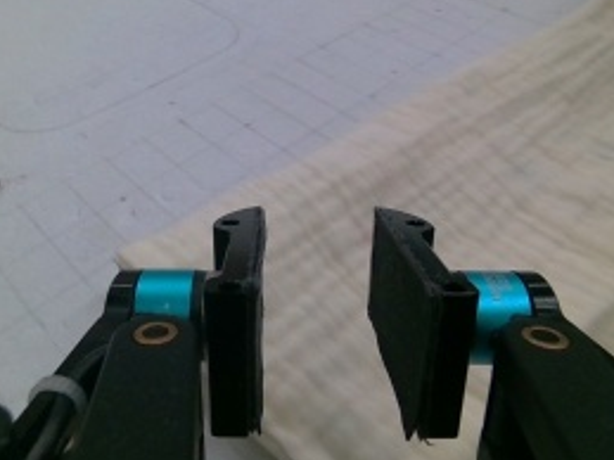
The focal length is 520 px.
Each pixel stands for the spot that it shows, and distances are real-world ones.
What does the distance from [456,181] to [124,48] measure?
0.186m

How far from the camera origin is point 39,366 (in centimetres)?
14.7

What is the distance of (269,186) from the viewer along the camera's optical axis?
206 millimetres

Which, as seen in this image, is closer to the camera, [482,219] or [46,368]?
[46,368]

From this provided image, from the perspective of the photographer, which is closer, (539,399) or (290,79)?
(539,399)

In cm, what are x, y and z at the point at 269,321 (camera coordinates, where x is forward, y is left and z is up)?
(16.5, 1.2, -2.9)

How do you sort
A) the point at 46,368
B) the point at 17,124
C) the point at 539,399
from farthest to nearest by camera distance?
the point at 17,124 > the point at 46,368 > the point at 539,399

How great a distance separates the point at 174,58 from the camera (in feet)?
0.880

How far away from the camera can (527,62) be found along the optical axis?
0.931 ft

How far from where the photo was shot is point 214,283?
76mm

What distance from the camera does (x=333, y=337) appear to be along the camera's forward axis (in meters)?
0.163

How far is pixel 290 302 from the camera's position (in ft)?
0.558

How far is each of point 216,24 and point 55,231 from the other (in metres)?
0.169

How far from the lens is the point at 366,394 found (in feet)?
0.496

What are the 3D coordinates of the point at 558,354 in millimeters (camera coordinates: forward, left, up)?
(69, -32, -16)

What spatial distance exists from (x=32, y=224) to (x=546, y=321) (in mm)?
174

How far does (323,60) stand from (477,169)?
4.10 inches
